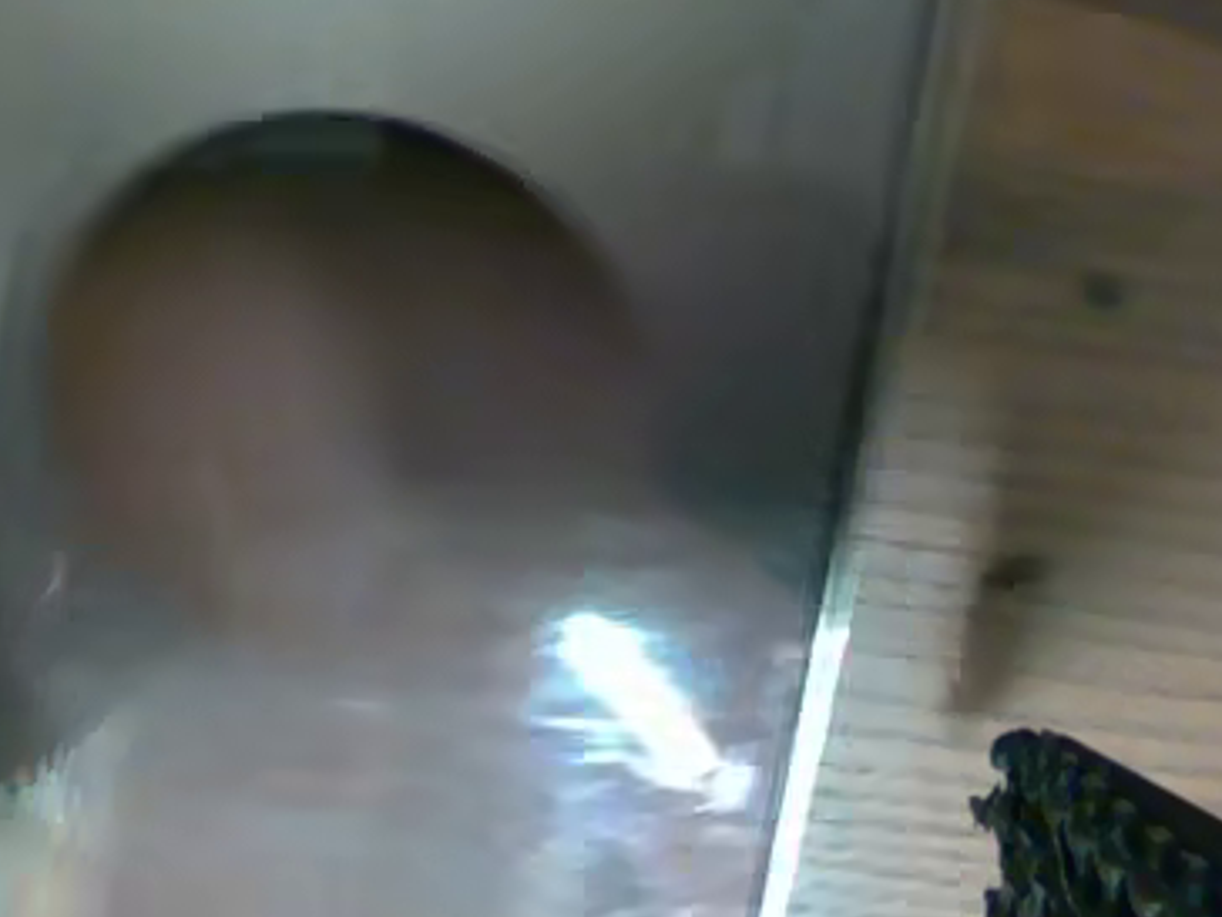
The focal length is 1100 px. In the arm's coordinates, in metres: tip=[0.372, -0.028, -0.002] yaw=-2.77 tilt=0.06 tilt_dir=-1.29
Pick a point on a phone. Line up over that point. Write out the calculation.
Phone: at (377, 471)
Going straight down, the gripper lands at: (475, 724)
Error right in the image: about -0.009 m
Error up in the image: about 0.027 m
Image right, in the arm's axes = (cos(yaw), sin(yaw)) = (cos(-2.77), sin(-2.77)) = (-0.932, -0.363)
Image up, in the arm's axes = (-sin(yaw), cos(yaw)) = (0.363, -0.932)
Move = error right * image right + error up * image up = -0.009 * (-0.932, -0.363) + 0.027 * (0.363, -0.932) = (0.018, -0.022) m
New position = tip + move = (0.372, -0.028) + (0.018, -0.022) = (0.390, -0.050) m
Distance to move = sqrt(0.018^2 + (-0.022)^2) = 0.028 m
Lined up to begin with (within 0.02 m)? 0.028 >= 0.02, so no
